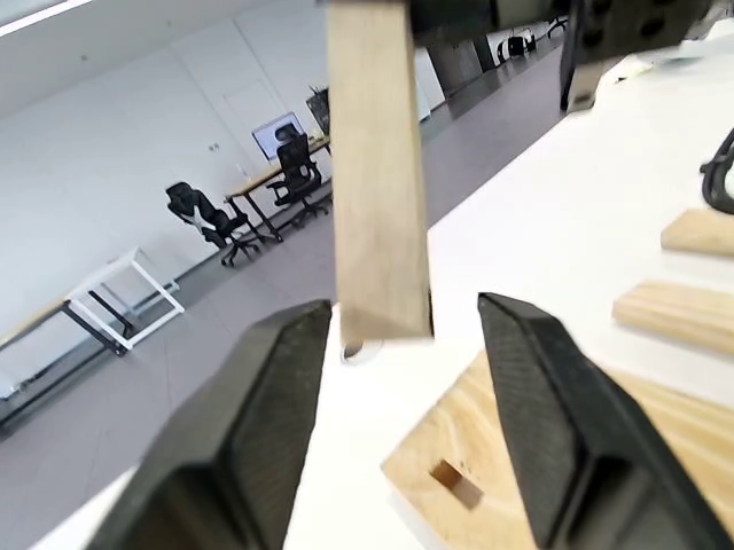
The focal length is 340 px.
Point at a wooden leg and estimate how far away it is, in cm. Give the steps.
Location: (379, 169)
Edge pixels: (334, 173), (421, 168)
Size in pixels = √((421 - 334)² + (173 - 168)²) = 87 px
Physical size ≈ 2.7 cm
Distance from the camera = focal length × physical size / size in pixels = 340 × 2.7 / 87 = 10.6 cm
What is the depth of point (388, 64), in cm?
10.8
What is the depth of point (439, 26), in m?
0.12
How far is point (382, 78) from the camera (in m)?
0.11
